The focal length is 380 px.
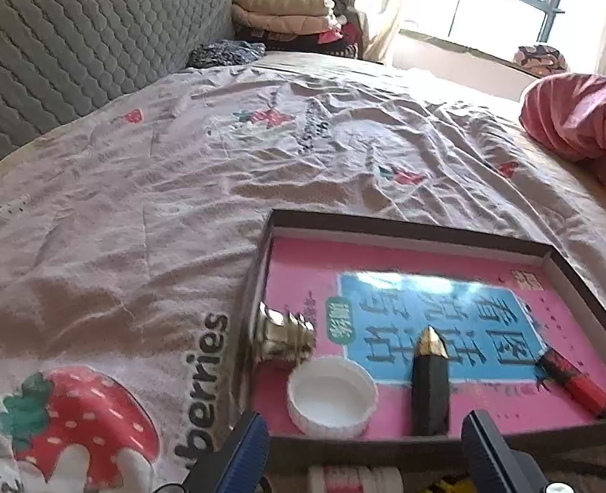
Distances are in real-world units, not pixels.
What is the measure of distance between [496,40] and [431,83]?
236.8 centimetres

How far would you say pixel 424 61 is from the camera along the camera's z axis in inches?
100.84

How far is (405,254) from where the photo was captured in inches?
13.84

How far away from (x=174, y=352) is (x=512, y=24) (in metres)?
3.87

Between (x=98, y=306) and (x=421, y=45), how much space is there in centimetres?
292.7

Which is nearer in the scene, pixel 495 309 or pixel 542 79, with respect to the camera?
pixel 495 309

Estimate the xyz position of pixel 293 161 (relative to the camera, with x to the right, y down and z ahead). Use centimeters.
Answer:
(-1.5, -11.0, 49.0)

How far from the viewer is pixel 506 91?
8.399 ft

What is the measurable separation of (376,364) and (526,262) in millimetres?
239

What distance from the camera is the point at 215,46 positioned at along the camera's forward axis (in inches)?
49.56

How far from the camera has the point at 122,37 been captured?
2.606 feet

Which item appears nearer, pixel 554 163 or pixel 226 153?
pixel 226 153

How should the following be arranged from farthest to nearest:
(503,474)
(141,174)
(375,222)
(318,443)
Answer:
(141,174), (375,222), (318,443), (503,474)

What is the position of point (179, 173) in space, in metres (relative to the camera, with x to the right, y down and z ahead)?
(-0.152, -0.093, 0.448)

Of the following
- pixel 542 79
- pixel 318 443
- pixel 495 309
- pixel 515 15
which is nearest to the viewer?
pixel 318 443

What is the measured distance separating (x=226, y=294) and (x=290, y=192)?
0.606 feet

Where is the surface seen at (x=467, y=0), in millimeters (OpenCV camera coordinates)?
(1319, -2335, 2722)

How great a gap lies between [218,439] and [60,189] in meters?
0.37

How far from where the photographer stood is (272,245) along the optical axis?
1.127 feet

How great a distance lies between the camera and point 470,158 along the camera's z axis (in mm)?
623

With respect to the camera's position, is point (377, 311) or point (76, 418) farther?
point (377, 311)

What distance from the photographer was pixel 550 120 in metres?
0.86

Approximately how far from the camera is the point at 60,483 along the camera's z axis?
5.74 inches
